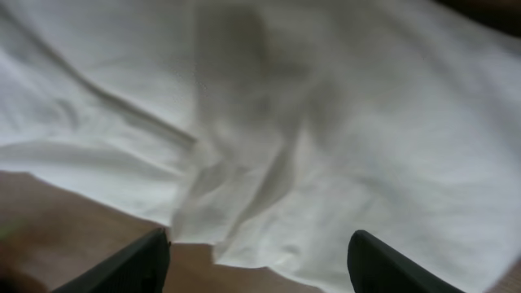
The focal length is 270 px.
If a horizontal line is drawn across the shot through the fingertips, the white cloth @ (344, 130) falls above it.
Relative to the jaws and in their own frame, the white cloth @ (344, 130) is 4.8 centimetres to the right, 1.7 centimetres up and 6.6 centimetres forward.
